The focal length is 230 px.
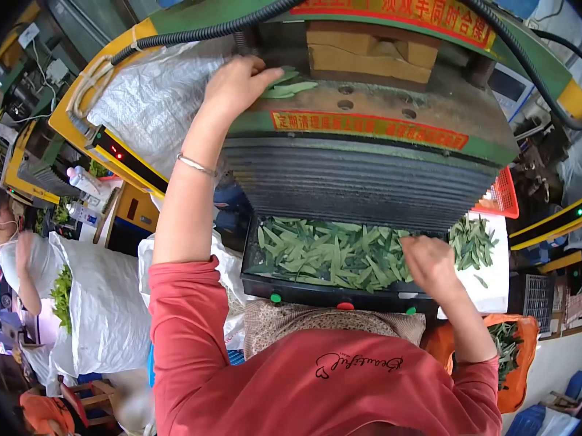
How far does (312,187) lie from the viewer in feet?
1.325

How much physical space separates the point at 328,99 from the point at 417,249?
238mm

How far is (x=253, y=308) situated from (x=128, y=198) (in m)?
0.886

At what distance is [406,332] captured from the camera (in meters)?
0.426

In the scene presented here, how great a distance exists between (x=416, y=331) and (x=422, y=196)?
34.5 centimetres

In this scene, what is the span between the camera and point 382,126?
10.29 inches

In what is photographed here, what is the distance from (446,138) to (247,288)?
623mm

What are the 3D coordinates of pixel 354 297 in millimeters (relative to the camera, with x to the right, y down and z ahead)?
(139, 178, 465)

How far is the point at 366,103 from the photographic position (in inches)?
9.88

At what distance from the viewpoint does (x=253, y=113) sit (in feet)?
0.941

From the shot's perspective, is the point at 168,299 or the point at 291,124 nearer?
the point at 168,299

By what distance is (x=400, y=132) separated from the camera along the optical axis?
0.853 feet

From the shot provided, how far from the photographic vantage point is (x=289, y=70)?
285 millimetres

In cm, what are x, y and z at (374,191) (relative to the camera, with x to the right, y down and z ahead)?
(14.6, -4.7, 37.5)

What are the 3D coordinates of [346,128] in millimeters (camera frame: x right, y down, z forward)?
(73, -120, 277)

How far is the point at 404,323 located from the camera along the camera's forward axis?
1.445 ft

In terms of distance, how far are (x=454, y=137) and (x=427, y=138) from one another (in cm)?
4.2

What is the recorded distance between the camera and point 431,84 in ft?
0.828

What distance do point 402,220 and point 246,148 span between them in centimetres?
35.5
